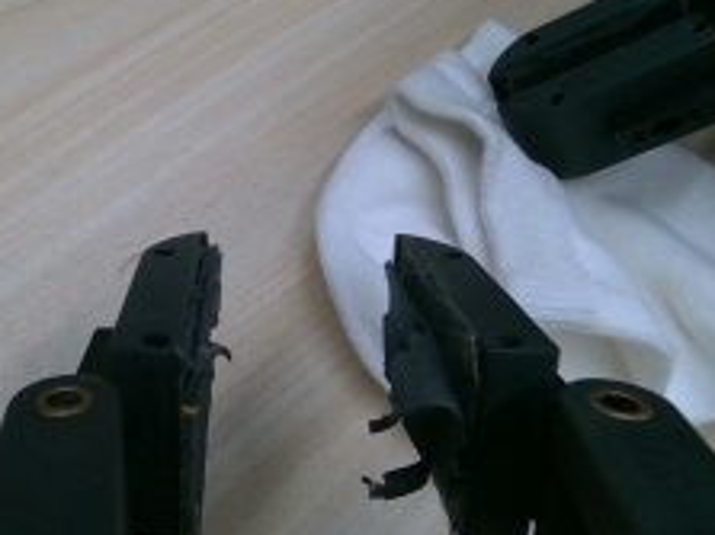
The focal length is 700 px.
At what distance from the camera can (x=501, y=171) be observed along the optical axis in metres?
0.150

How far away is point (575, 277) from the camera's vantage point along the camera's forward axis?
0.132m

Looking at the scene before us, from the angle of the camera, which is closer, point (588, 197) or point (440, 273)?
point (440, 273)

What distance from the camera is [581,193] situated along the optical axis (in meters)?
0.169

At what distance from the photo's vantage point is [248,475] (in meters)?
0.119

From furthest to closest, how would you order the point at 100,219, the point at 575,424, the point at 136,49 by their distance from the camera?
the point at 136,49
the point at 100,219
the point at 575,424

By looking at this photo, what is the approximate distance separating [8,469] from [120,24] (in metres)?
0.133

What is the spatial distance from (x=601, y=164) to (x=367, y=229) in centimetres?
5.1

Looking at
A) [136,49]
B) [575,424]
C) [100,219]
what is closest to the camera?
[575,424]

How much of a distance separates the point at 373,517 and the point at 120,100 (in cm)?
10.2

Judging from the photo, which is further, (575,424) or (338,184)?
(338,184)

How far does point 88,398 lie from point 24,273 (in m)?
0.068

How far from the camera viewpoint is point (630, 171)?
0.178 metres

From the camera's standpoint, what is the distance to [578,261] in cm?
13.7

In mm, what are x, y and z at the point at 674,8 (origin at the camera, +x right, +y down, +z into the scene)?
(66, -55, 159)

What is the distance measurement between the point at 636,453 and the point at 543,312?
6.0cm

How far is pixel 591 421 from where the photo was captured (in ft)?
0.227

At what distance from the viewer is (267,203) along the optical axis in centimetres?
14.8

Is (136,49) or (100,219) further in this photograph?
(136,49)

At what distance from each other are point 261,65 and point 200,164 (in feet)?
0.115

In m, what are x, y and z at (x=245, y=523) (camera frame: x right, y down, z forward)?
(-0.019, 0.043, 0.115)

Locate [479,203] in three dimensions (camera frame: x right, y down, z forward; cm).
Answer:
(2.4, -1.3, 14.8)

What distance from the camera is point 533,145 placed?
0.154 meters
